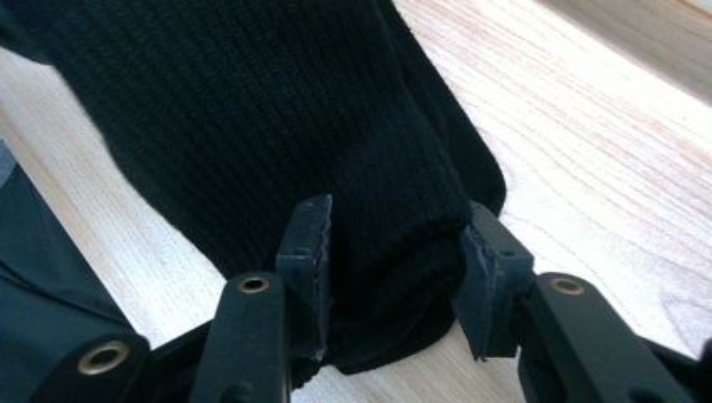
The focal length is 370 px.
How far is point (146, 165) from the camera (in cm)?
8.4
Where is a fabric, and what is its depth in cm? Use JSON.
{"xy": [266, 103], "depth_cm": 8.5}
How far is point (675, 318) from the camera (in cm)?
10.4
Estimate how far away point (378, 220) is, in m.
0.088
